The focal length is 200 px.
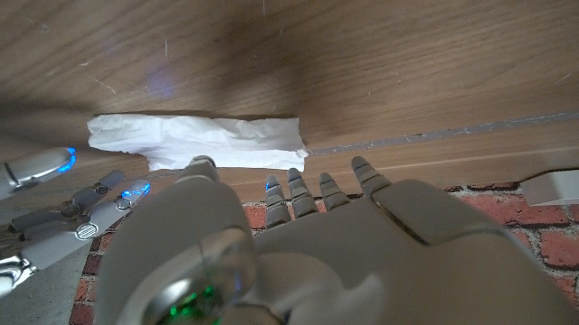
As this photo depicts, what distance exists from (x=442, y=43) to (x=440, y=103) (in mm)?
68

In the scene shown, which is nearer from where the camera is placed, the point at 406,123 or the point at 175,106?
the point at 175,106

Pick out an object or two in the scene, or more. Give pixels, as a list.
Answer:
- tissue [213, 143]

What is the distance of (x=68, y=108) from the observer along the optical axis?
0.603 ft

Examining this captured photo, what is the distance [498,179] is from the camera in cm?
38.7

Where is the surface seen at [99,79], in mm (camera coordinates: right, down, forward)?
(-140, -61, 152)

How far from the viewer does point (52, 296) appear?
66.9 cm

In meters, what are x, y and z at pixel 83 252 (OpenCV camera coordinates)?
(-0.731, 0.283, 0.731)

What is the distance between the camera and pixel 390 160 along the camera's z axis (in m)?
0.297

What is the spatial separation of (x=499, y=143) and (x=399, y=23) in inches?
9.87

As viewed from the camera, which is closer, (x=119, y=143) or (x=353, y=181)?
(x=119, y=143)

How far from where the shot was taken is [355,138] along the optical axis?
237mm

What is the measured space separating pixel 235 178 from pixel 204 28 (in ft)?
0.914

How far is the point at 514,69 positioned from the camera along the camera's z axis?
14.4cm

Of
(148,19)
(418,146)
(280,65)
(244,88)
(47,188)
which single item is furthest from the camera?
(47,188)

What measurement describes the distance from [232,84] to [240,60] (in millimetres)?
24

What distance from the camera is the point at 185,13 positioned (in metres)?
0.109

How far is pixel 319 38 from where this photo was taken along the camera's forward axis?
4.82 inches
